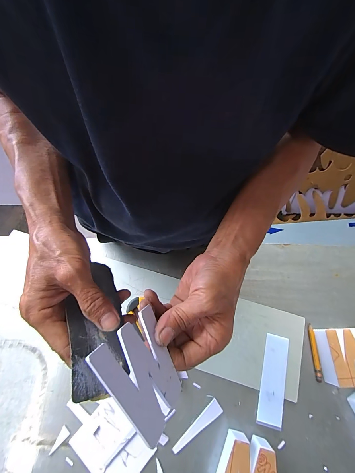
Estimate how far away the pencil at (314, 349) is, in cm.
41.1
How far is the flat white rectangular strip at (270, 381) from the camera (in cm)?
39.6
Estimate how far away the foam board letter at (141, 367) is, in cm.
18.7
